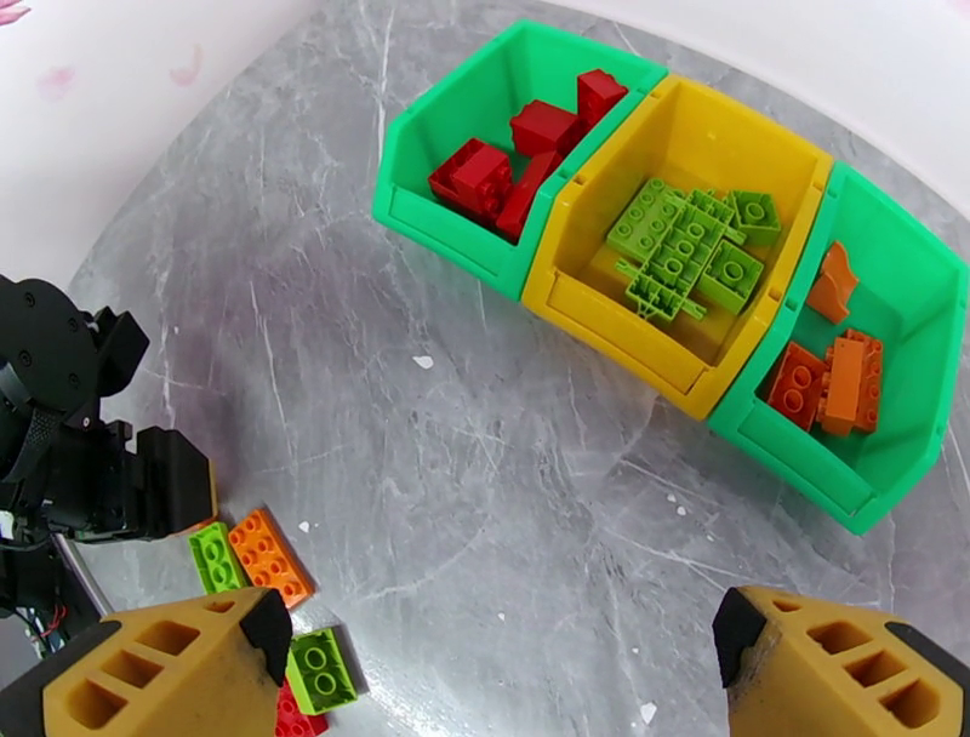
Going 10cm along the direction the fingers point: short of the yellow container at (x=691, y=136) still? yes
Going 10cm along the direction the fingers point: short of the red lego at (x=543, y=129) still? yes
In the photo, does the yellow container appear to the left of the hand? no
Left or right: where is the red lego at (x=543, y=129) relative to the jaws? I'm going with right.
In the wrist-mounted camera's frame, is an up or a down shift needed to point at the red lego at (x=543, y=129)? Looks like up.
